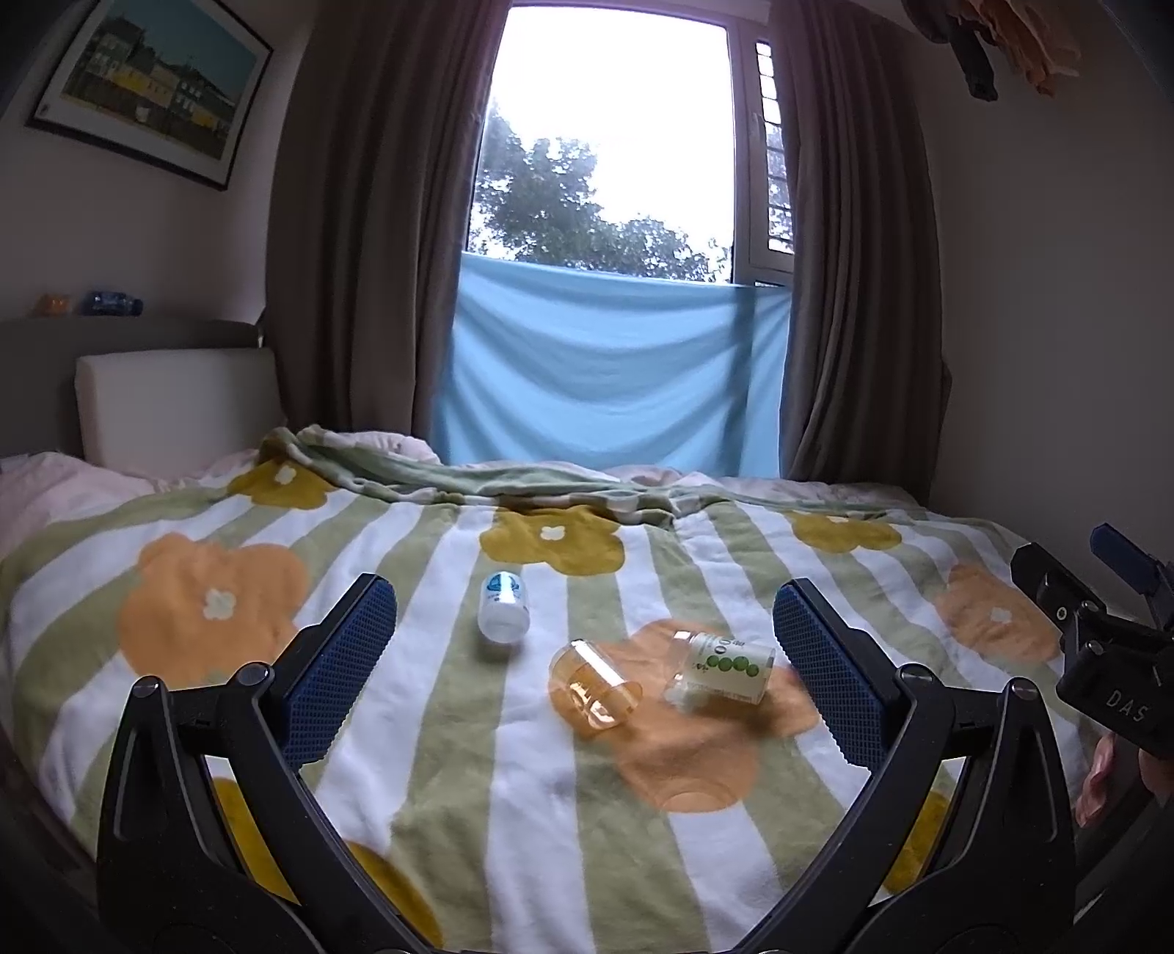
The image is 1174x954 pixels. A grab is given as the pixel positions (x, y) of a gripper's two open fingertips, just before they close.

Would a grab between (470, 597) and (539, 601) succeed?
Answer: Yes

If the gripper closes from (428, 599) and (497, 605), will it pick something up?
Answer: No

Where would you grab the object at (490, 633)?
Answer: [[472, 608], [533, 609]]

